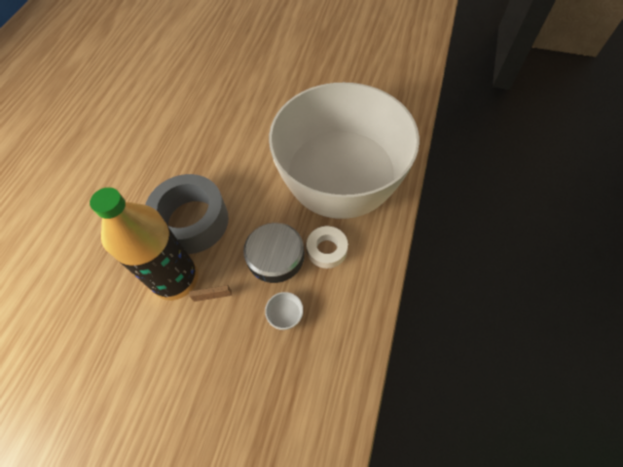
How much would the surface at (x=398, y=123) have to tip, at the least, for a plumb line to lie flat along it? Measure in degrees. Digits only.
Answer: 10
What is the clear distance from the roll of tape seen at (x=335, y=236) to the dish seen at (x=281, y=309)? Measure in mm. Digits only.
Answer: 60
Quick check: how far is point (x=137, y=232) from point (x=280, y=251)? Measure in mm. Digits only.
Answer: 195
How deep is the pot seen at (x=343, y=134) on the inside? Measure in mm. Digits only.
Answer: 86
